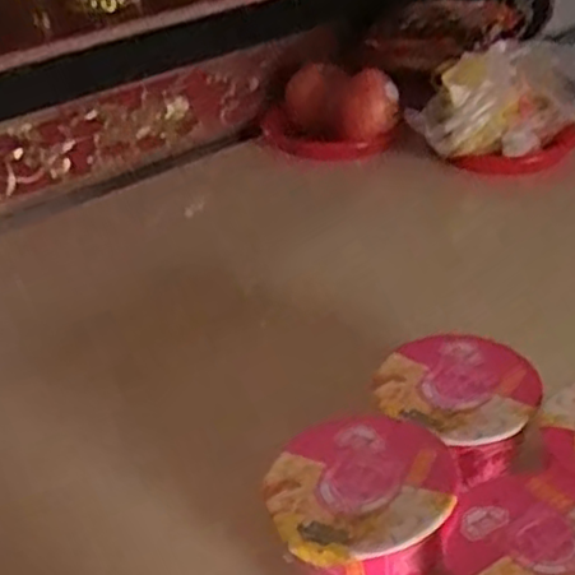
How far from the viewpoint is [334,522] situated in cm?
40.9

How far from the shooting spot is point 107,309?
3.166ft

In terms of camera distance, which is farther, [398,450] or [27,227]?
[27,227]

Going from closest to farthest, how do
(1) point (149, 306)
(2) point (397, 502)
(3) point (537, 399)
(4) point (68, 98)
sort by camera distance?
(2) point (397, 502), (3) point (537, 399), (4) point (68, 98), (1) point (149, 306)

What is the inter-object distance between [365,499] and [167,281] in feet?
1.968

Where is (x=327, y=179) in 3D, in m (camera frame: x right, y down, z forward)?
(0.047, -0.122, 1.008)

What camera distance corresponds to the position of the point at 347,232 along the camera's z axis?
39.63 inches

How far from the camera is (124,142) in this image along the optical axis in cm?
96.3

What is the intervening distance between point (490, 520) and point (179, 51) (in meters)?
0.672

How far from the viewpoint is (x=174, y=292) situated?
0.983 m

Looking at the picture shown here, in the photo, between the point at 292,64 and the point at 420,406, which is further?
the point at 292,64

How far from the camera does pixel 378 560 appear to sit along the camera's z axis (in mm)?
393

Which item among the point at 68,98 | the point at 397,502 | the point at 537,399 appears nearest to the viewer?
the point at 397,502

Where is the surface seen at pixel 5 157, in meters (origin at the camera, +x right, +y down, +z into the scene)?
(-0.267, -0.121, 0.889)

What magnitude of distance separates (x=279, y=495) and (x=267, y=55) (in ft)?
2.284

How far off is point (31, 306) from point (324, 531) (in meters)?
0.603

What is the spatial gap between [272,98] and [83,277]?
12.45 inches

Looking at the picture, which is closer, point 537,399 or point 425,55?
point 537,399

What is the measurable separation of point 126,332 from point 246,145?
0.253 metres

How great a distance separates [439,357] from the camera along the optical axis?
20.54 inches

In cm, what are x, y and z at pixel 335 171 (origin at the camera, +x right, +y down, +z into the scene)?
(5.6, -12.9, 99.9)

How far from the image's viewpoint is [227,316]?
100.3cm

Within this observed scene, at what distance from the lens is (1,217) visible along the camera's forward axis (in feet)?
2.967
